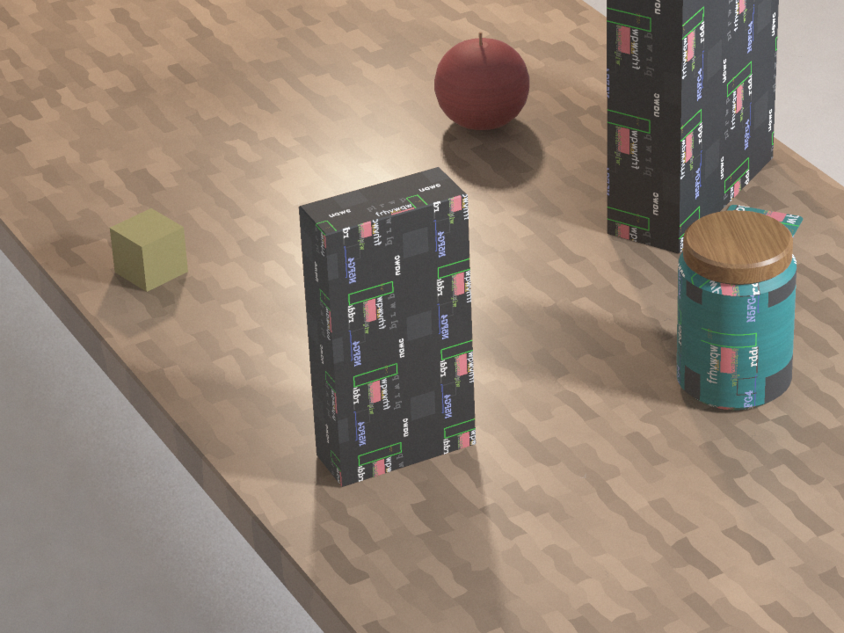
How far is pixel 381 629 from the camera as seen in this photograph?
1605 millimetres

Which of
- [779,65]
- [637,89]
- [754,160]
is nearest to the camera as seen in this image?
[637,89]

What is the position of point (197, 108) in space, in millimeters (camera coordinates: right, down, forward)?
(-173, -160, 2135)

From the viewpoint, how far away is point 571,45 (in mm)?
2199

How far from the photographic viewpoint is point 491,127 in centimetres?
207.1

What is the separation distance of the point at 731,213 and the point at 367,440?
0.903 ft

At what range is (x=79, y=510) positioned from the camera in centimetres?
278.9

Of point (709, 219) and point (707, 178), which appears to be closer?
point (709, 219)

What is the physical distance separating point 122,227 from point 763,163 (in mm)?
471

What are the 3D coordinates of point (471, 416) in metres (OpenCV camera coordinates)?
(0.031, 0.063, 1.740)

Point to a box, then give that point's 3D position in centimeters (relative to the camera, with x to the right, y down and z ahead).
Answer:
(389, 324), at (-1.9, 0.5, 167.4)

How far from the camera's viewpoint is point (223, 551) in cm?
272.3

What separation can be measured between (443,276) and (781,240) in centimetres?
22.1

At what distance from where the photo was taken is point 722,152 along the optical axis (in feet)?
6.403

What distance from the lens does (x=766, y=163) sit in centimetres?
202.9

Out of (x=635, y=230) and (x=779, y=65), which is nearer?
(x=635, y=230)

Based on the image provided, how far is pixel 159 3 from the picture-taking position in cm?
228.7

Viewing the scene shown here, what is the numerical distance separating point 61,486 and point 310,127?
0.836 m
